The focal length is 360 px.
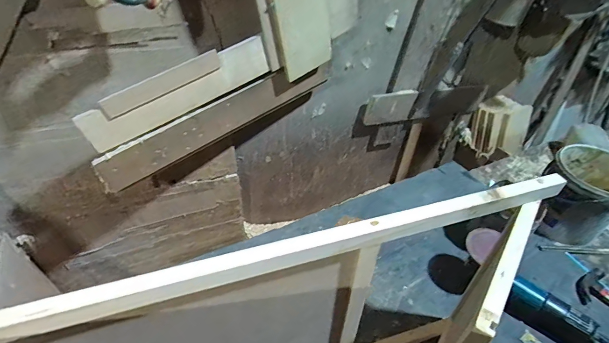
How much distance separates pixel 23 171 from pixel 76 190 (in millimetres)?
112

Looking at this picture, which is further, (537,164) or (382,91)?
(537,164)

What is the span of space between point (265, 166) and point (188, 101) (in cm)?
45.3

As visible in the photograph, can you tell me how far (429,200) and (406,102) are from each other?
32.8 cm

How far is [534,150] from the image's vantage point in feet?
4.265

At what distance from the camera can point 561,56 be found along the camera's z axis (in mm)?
1402

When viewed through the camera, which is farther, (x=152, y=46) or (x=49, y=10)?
(x=152, y=46)

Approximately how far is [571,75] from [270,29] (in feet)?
5.099

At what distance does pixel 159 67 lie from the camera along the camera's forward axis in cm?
74.1

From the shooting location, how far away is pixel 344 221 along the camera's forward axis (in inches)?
37.30

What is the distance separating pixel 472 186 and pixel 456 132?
0.458m

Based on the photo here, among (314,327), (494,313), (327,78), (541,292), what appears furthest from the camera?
(327,78)

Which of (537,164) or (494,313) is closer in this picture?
(494,313)

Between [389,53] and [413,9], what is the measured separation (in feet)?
0.429

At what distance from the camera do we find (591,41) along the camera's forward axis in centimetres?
142.8

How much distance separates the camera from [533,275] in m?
0.823

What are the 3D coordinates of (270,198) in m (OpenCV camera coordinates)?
(-0.118, 0.093, 1.250)

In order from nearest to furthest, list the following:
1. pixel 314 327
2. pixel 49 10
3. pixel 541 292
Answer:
pixel 314 327 < pixel 49 10 < pixel 541 292

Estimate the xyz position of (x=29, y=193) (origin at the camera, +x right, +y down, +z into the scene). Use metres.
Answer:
(-0.619, 0.049, 0.817)

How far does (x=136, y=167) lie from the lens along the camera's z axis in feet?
2.343

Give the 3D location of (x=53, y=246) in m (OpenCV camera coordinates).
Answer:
(-0.672, 0.199, 0.969)

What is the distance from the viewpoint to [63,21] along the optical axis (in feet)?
2.022

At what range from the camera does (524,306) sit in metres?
0.753
